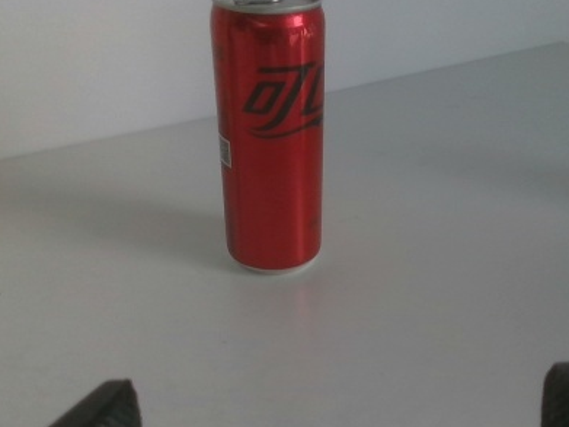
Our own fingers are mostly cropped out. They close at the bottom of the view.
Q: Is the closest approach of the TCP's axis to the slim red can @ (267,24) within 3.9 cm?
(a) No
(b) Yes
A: (a)
